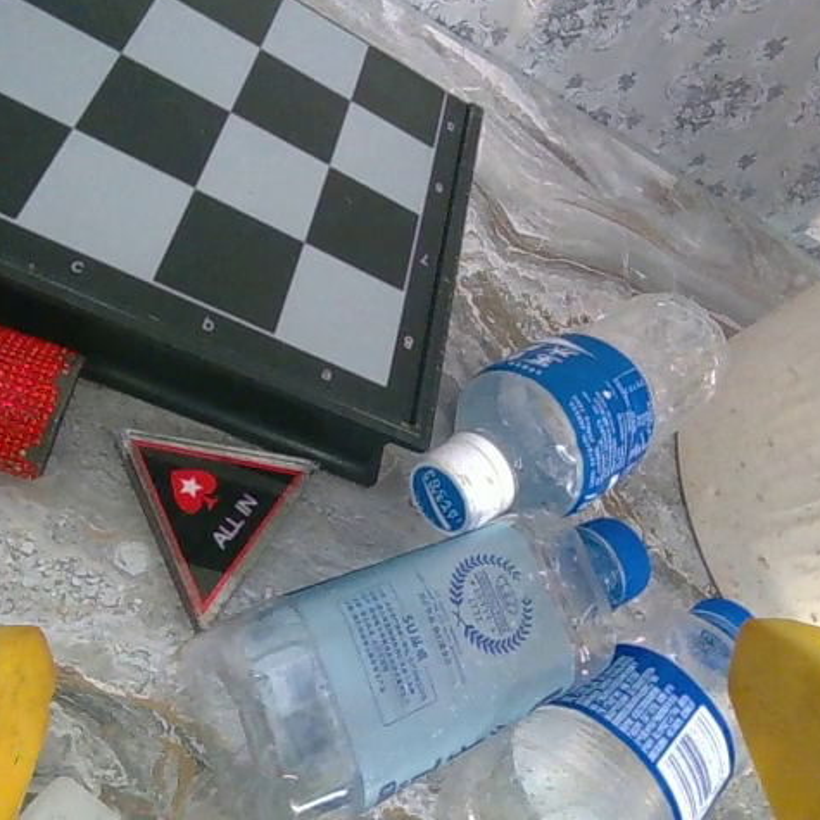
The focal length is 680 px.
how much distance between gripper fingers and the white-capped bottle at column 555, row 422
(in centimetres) ~15.2cm
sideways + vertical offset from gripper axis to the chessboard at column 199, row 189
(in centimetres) left by 6.2cm, then up by 4.1cm
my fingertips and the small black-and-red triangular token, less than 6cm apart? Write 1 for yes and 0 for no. 0
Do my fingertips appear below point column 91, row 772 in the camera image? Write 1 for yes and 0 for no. 0
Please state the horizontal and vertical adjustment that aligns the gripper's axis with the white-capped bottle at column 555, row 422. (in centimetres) right by 5.7cm, then down by 3.2cm
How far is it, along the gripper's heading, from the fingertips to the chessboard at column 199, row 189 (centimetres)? ~16.0cm
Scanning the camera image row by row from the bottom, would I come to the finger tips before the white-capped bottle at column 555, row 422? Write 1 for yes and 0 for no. 1
